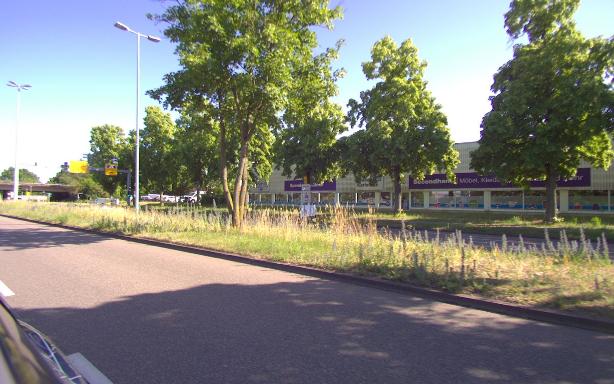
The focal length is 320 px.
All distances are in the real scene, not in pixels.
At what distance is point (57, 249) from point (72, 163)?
42.8 metres

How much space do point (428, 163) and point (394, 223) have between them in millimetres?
7683

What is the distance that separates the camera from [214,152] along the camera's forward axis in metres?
43.1

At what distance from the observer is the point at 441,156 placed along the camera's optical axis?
22.7 m

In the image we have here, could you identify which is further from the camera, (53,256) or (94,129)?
(94,129)

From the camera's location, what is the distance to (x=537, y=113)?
63.0ft

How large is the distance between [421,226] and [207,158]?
102 ft

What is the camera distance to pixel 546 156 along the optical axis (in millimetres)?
19669

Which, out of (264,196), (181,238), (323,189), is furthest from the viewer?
(264,196)

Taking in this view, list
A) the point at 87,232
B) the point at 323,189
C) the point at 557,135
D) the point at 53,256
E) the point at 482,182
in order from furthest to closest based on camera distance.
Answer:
the point at 323,189 → the point at 482,182 → the point at 557,135 → the point at 87,232 → the point at 53,256

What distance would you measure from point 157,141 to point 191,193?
15.2m

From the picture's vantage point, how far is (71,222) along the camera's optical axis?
15.2 meters

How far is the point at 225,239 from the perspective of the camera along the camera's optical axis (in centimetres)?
914

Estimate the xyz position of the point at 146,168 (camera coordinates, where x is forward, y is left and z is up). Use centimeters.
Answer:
(4939, 2409, 331)

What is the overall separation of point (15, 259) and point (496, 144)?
2285cm

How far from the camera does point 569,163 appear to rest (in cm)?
1937

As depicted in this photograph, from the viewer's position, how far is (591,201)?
25.9m

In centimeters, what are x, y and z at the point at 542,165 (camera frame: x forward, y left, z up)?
(1817, -1370, 140)

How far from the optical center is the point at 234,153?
3624cm

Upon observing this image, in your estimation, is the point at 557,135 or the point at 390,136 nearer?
the point at 557,135

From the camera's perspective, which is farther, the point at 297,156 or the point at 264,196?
the point at 264,196

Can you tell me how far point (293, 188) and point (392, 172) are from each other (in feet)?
59.2

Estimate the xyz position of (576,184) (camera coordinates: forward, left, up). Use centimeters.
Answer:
(2635, -2264, 52)
